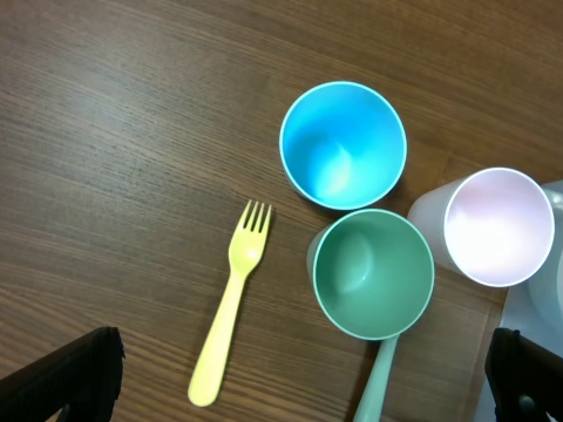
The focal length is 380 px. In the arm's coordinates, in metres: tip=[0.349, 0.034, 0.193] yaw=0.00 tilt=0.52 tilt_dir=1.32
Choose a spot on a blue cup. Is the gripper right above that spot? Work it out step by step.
Blue cup: pixel (344, 145)
Going straight down, the gripper lands at: (267, 265)
Offset right in the image: about 0.058 m
Offset up in the image: about 0.096 m
Image right, in the arm's axes = (cos(yaw), sin(yaw)) = (cos(0.00), sin(0.00)) = (1.000, 0.000)
Image up, in the arm's axes = (-sin(yaw), cos(yaw)) = (0.000, 1.000)
Move = offset right * image right + offset up * image up = 0.058 * (1.000, 0.000) + 0.096 * (0.000, 1.000) = (0.058, 0.096) m
Target = tip + move = (0.349, 0.034) + (0.058, 0.096) = (0.407, 0.130) m
Distance to move = sqrt(0.058^2 + 0.096^2) = 0.112 m
Lined up (within 0.02 m)? 0.112 >= 0.02, so no
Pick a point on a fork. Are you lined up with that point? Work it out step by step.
Fork: pixel (250, 235)
Going straight down, the gripper lands at: (267, 265)
Offset right in the image: about -0.014 m
Offset up in the image: about 0.024 m
Image right, in the arm's axes = (cos(yaw), sin(yaw)) = (cos(0.00), sin(0.00)) = (1.000, 0.000)
Image up, in the arm's axes = (-sin(yaw), cos(yaw)) = (0.000, 1.000)
Move = offset right * image right + offset up * image up = -0.014 * (1.000, 0.000) + 0.024 * (0.000, 1.000) = (-0.014, 0.024) m
Target = tip + move = (0.349, 0.034) + (-0.014, 0.024) = (0.335, 0.058) m
Distance to move = sqrt((-0.014)^2 + 0.024^2) = 0.028 m
Lined up (within 0.02 m)? 0.028 >= 0.02, so no
